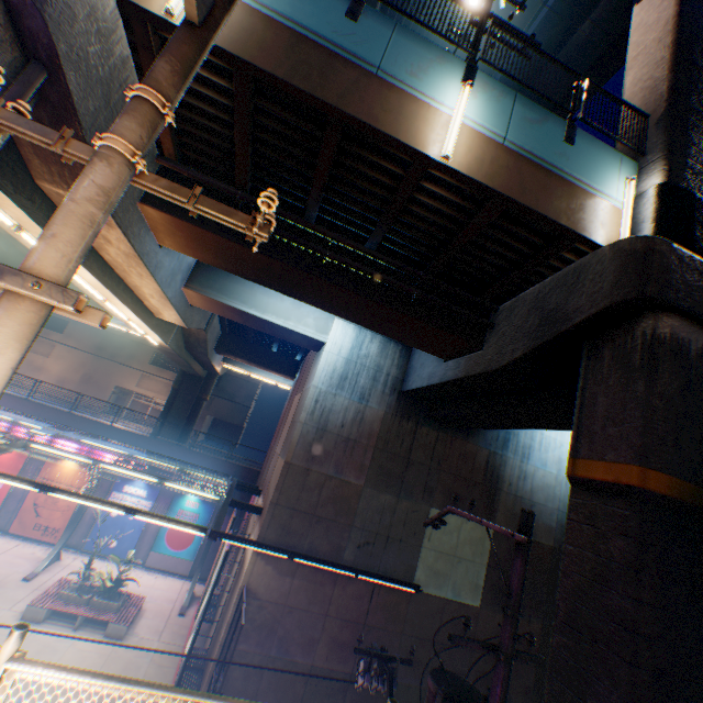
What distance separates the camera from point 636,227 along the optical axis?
7199 mm

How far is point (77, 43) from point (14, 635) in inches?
283

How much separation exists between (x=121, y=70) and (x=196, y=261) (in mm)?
7940

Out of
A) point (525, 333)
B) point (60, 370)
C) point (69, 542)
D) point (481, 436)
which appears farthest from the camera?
point (60, 370)

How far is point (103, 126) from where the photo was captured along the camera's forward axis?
20.6 feet

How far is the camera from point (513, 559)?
5.17 m

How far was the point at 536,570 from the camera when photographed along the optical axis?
48.8 feet

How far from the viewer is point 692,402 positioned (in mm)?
5922

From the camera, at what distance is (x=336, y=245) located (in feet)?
31.0

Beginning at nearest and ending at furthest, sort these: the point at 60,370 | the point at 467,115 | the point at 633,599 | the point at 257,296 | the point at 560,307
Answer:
the point at 633,599 < the point at 467,115 < the point at 560,307 < the point at 257,296 < the point at 60,370

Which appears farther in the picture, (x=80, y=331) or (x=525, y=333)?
(x=80, y=331)

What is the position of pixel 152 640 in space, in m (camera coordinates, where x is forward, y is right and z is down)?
(15.23, -8.64, 12.54)

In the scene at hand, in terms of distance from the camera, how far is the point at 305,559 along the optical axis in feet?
36.1

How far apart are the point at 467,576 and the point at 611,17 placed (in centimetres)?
2320

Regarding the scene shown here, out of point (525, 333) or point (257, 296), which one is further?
point (257, 296)

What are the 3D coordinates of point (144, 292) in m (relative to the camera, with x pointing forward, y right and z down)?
(12.63, -7.44, -2.11)

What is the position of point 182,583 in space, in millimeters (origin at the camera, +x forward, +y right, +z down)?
(20828, -9991, 13766)

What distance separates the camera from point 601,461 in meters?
6.05

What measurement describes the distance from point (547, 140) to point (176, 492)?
2514 centimetres

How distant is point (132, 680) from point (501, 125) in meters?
9.22

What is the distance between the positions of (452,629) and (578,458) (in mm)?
11170

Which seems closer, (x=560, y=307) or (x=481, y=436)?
(x=560, y=307)

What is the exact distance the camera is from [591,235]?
23.5 feet
